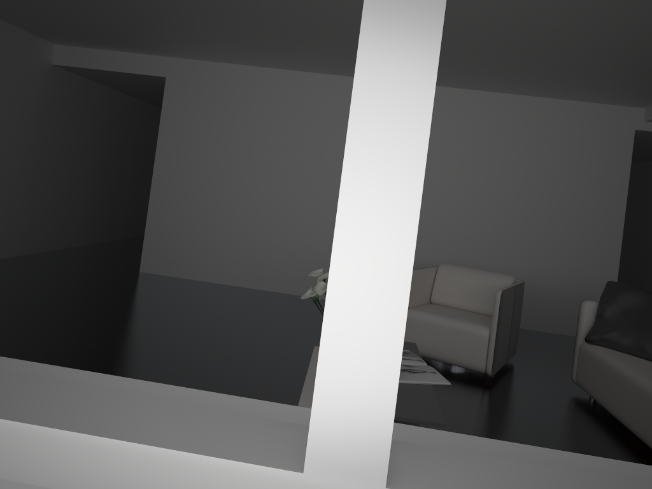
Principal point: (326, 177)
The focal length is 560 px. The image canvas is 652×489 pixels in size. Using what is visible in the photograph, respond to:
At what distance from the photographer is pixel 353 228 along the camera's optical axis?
1.79 feet

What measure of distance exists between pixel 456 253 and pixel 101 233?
5263 millimetres

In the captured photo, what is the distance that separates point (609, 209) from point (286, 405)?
5958mm

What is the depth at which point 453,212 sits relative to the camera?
6118mm

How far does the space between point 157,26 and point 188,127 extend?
1.51 metres

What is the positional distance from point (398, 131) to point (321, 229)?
5.74 m

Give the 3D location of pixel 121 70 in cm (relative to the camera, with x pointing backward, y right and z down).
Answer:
(-653, -238, -124)

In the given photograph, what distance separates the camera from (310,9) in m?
4.11

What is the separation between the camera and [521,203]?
19.9 ft

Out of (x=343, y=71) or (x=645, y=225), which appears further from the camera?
(x=645, y=225)

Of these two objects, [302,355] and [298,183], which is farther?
[298,183]

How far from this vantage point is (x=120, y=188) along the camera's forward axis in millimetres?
8765

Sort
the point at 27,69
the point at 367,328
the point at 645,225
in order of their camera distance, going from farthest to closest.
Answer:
the point at 645,225 → the point at 27,69 → the point at 367,328

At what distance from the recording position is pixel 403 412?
236cm

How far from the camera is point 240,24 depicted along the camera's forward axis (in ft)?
15.5

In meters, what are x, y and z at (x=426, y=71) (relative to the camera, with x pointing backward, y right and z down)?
(-0.55, 0.10, -0.10)

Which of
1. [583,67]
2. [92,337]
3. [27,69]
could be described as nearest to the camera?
[92,337]

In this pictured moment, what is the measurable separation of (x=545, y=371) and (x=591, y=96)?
2.86 metres

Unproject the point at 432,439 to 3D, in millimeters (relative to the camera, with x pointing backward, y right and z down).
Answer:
(-803, 153, 376)

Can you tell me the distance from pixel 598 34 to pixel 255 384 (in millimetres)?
3226

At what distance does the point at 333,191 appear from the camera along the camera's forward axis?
6.25 meters

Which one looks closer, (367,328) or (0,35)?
(367,328)

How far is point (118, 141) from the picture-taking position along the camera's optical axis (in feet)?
27.9
